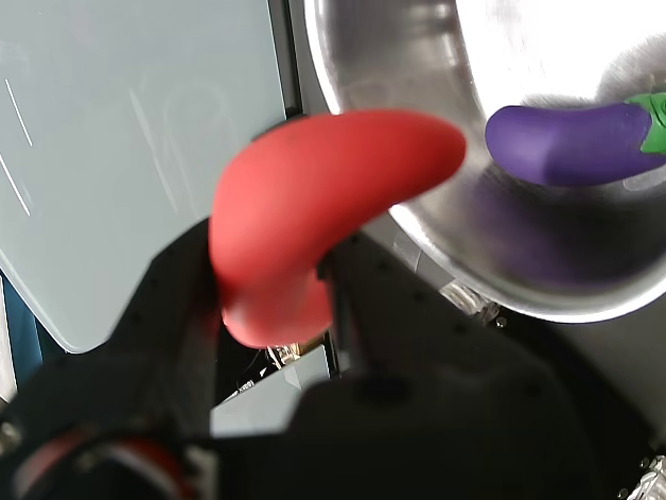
The point at (44, 131) vs the pan located at (418, 224): is the first one farther from the camera? True or false?
True.

From this vantage point, how far off is the point at (232, 85), in inches?
17.1 inches.

Please tell me the depth of the point at (179, 134) as seen from the camera. Report lengths in inches.
16.9 inches.

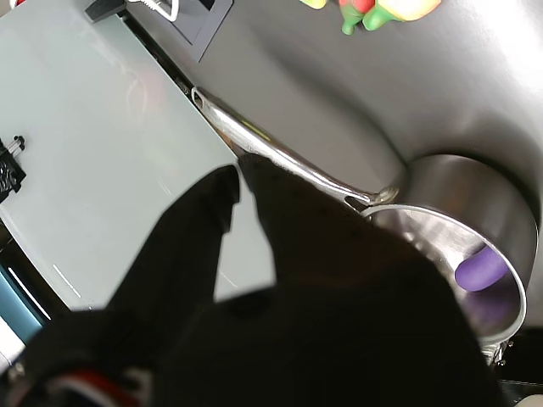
The point at (480, 211) vs the point at (450, 238): is the first one farther from the camera? True or false?
False.

From this vantage point, how far off is the point at (232, 20), in inches?
16.3 inches.

Please tell me the depth of the point at (127, 69) as seen from the camera. Report lengths in inches.
21.4 inches.

